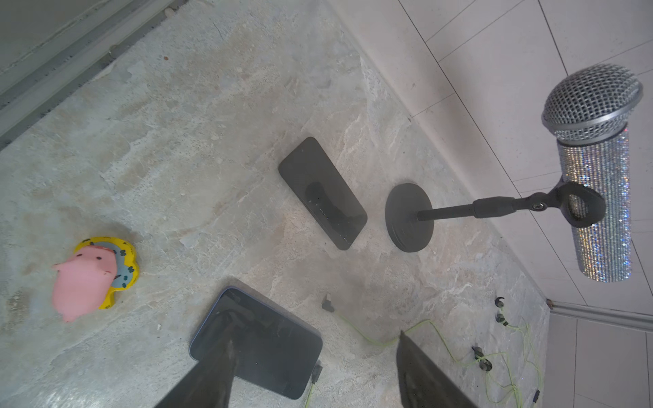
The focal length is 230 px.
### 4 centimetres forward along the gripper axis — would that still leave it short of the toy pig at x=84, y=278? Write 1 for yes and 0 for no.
1

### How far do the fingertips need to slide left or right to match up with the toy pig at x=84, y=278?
17 centimetres left

